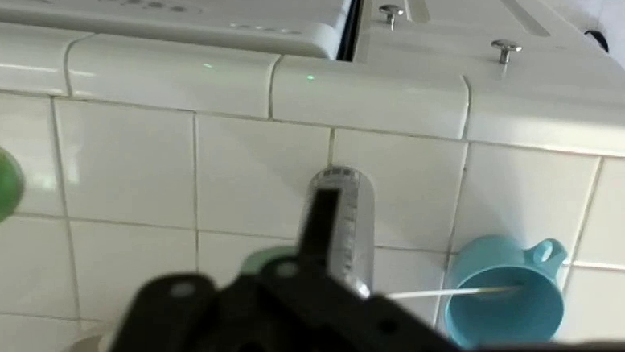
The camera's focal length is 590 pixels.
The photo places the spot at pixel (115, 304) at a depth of 23.1 inches.
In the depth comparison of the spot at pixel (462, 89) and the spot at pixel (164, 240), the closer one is the spot at pixel (462, 89).
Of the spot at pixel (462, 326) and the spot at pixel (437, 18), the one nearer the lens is the spot at pixel (462, 326).
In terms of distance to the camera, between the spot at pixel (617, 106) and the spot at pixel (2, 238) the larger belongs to the spot at pixel (2, 238).
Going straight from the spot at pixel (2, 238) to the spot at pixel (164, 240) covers 5.6 inches.
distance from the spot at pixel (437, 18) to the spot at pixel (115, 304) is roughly 19.2 inches
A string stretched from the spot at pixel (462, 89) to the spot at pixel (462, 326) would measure 8.1 inches.
